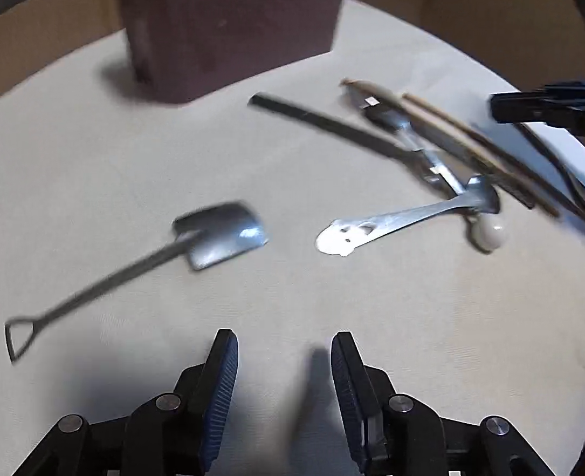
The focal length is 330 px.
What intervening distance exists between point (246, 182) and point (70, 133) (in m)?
0.15

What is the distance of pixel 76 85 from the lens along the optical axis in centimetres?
23.8

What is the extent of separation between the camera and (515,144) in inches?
9.98

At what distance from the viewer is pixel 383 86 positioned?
265 millimetres

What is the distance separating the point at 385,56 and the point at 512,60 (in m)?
0.68

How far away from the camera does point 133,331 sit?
138mm

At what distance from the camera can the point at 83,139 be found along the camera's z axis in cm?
20.0

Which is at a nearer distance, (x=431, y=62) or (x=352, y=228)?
(x=352, y=228)

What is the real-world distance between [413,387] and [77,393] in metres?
0.16

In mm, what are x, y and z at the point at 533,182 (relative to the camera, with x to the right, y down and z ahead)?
(209, -50, 230)

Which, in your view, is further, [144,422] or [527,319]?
[527,319]

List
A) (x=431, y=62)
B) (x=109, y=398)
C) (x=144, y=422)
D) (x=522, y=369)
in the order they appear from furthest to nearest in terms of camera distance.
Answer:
1. (x=431, y=62)
2. (x=522, y=369)
3. (x=109, y=398)
4. (x=144, y=422)

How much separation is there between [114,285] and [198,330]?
50 mm

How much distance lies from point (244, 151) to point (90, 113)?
0.453ft

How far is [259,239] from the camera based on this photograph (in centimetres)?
17.0

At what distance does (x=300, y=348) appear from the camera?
143 millimetres

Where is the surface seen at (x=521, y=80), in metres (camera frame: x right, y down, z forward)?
(0.624, -0.435, 0.671)

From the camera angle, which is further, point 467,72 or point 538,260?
point 467,72

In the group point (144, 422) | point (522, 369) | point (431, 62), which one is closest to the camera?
point (144, 422)

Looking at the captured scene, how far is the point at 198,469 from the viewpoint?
0.06m

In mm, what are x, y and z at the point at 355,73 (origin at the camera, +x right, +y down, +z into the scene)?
(58, -149, 271)

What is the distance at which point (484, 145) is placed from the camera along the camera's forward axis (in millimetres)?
242

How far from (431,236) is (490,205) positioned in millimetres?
56
